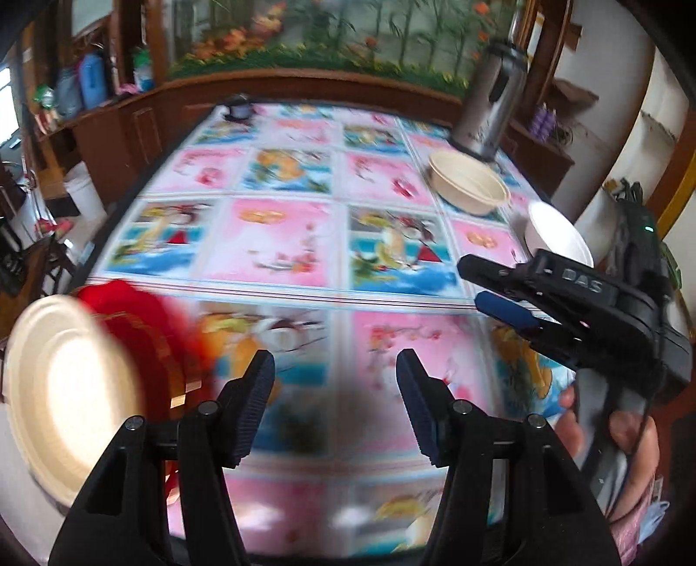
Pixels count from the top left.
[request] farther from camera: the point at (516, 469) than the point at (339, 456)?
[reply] No
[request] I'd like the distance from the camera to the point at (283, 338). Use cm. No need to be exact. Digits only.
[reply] 22
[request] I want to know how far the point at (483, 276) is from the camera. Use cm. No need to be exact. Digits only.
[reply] 15
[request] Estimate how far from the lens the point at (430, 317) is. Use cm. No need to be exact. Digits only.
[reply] 25
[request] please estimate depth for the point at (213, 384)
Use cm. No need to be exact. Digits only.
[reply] 19
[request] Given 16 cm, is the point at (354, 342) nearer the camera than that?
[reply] No
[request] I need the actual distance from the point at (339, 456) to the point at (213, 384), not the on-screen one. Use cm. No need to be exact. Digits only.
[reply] 11
